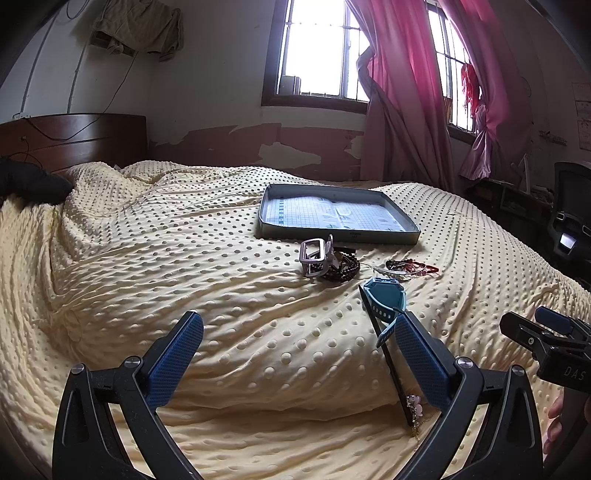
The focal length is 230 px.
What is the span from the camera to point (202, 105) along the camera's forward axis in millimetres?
1177

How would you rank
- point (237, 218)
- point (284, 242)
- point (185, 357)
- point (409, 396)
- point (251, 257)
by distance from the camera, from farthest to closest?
point (237, 218) → point (284, 242) → point (251, 257) → point (409, 396) → point (185, 357)

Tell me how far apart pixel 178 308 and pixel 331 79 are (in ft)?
5.126

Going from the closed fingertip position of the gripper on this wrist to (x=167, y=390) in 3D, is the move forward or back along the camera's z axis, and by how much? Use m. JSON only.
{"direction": "back", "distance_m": 0.066}

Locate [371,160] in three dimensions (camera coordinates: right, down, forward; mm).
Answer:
(432, -515, 1198)

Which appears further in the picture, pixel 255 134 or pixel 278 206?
pixel 255 134

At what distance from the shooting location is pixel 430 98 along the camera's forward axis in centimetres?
92.2

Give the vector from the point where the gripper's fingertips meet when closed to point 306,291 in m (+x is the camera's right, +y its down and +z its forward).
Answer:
(0.013, 0.020, 0.159)

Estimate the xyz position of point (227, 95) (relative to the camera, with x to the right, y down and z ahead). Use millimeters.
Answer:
(-443, -974, 1151)

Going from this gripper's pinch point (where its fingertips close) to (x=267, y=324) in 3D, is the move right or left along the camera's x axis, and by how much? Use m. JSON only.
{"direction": "left", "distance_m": 0.032}

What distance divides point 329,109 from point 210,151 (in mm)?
797

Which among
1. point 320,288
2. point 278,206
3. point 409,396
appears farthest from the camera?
point 278,206

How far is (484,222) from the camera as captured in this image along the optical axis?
525 millimetres

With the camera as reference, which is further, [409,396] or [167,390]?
[409,396]

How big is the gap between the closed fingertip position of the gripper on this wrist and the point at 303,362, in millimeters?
98

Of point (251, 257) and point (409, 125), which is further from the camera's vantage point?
point (409, 125)

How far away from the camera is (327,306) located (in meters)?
0.273

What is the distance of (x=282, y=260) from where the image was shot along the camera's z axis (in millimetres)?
341

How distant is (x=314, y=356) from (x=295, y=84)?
150.0 cm

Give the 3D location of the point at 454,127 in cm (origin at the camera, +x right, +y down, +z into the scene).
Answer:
(106.8, -82.0, 109.8)

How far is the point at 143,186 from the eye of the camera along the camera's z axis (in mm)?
665

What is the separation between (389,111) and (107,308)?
149.4 cm

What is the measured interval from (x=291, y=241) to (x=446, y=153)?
3.929 ft

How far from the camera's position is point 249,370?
0.187 m

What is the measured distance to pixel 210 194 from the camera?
57.8 cm

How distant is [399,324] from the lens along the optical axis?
10.4 cm

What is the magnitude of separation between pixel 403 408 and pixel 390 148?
53.01 inches
